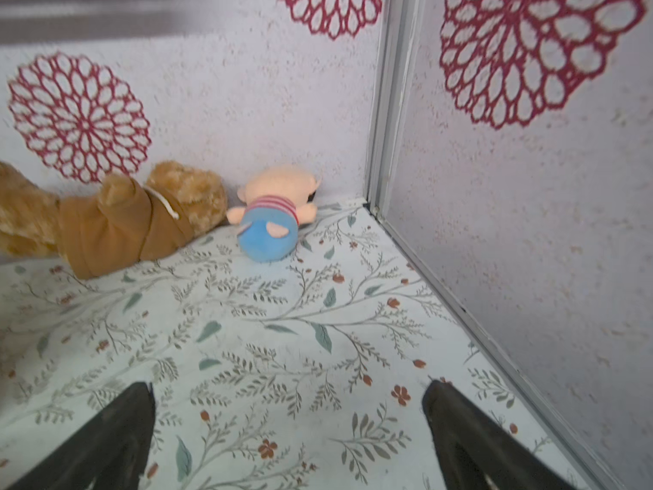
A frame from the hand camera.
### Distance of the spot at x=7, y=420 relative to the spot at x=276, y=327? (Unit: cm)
around 26.1 cm

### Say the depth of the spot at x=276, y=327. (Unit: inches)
around 12.9 in

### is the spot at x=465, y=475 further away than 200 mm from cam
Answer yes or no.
no

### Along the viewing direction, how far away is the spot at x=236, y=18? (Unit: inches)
around 14.8 in

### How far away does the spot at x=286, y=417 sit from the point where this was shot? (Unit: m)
around 0.261 m

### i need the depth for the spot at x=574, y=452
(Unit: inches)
around 11.9 in

